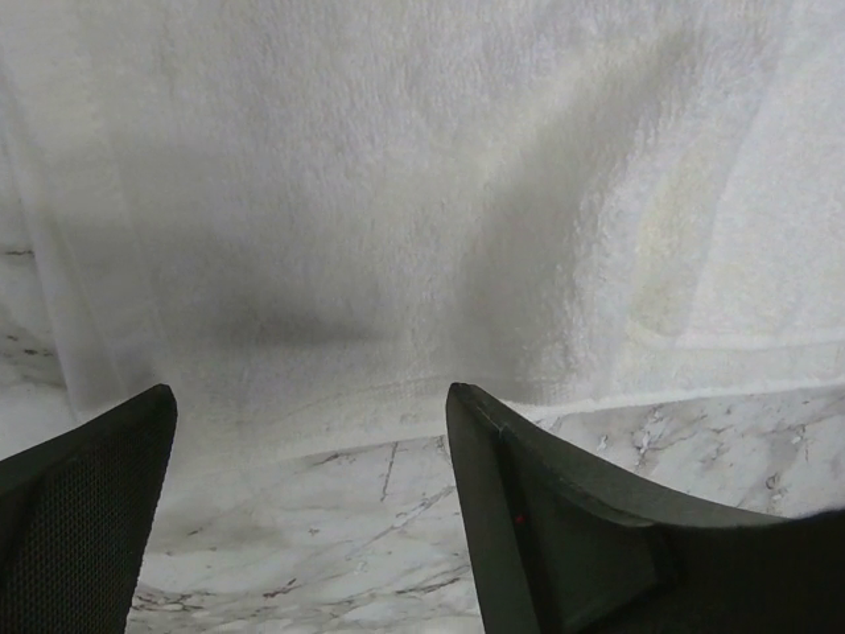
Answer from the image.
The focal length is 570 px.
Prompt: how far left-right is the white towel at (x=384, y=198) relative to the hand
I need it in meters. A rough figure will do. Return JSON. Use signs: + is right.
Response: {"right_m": 0.02}

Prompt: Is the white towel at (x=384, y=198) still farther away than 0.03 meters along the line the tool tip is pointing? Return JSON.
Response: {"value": true}

